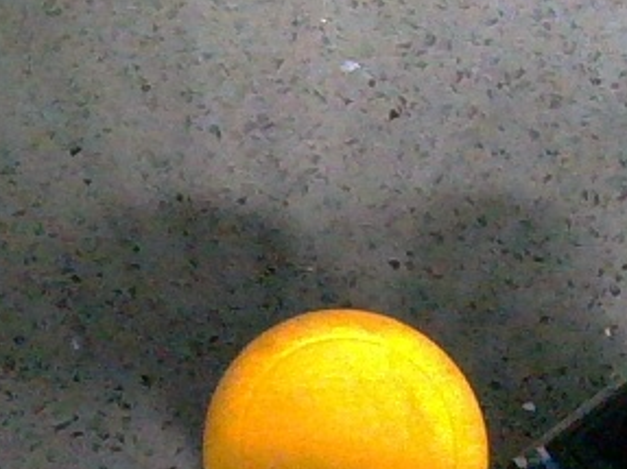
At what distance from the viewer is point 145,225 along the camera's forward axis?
8.14 inches

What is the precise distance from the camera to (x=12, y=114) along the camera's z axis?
0.718ft

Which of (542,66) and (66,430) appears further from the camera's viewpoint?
(542,66)

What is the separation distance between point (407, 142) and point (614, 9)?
0.07 metres

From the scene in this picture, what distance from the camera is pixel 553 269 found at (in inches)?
8.11

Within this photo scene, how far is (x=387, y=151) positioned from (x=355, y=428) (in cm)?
11.5

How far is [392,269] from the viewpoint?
0.20 meters

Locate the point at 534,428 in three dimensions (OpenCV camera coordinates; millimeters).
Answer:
(48, 43, 192)

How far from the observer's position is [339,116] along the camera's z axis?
22.1 centimetres

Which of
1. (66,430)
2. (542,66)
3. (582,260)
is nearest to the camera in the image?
(66,430)

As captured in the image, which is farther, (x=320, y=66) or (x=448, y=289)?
(x=320, y=66)

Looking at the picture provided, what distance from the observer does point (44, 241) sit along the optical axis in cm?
20.4

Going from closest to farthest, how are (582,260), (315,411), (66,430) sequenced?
1. (315,411)
2. (66,430)
3. (582,260)

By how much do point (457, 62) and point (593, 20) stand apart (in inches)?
1.51

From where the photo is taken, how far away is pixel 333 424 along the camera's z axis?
4.43 inches

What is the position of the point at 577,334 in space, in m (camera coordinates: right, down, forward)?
(0.059, 0.023, 0.199)

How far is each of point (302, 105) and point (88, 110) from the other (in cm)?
5.4

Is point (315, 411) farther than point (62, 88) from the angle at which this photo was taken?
No

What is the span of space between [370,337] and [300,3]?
5.50 inches

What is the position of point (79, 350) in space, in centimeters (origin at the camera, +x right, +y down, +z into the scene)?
(-5.3, 2.6, 19.4)

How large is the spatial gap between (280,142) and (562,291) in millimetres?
76

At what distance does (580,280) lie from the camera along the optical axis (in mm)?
205

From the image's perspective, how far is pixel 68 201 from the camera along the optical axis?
209mm
